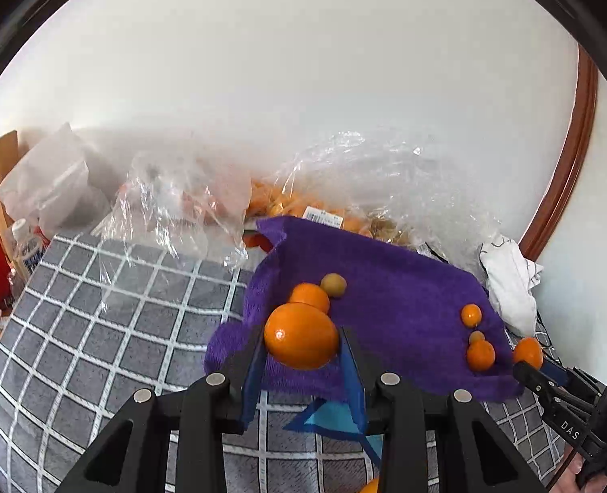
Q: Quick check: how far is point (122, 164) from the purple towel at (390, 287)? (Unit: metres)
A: Close to 0.534 m.
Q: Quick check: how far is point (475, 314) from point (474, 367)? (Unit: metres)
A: Close to 0.085 m.
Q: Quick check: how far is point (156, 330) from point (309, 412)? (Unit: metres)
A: Close to 0.147 m.
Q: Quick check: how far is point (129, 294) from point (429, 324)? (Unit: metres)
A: Close to 0.341 m.
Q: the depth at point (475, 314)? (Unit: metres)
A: 0.276 m, roughly.
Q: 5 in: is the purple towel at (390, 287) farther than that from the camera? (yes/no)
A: yes
